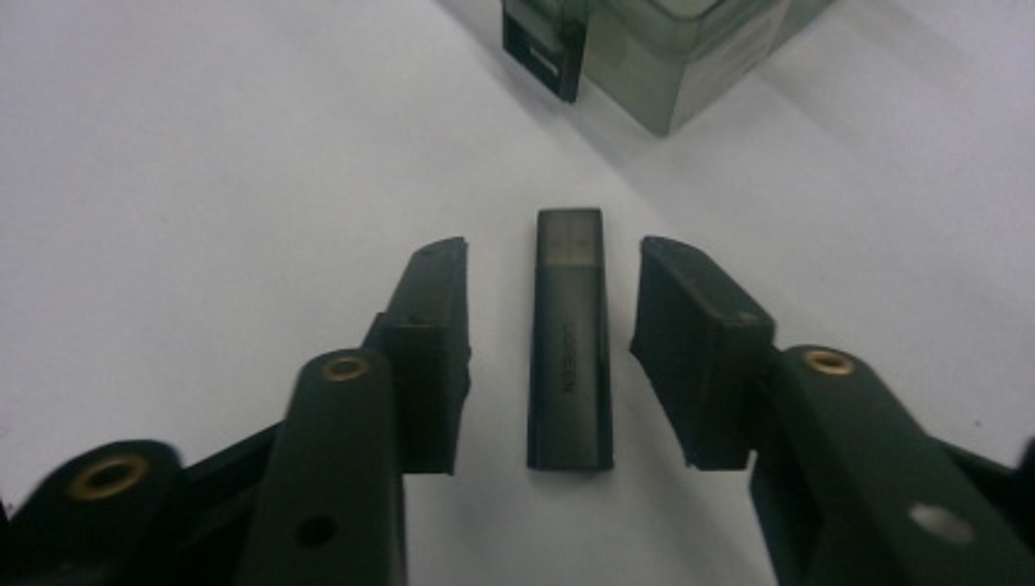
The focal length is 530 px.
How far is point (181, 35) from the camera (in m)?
0.17
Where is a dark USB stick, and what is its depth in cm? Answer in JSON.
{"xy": [569, 408], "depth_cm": 11.3}
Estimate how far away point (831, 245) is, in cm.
12.6
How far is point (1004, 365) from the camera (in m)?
0.11
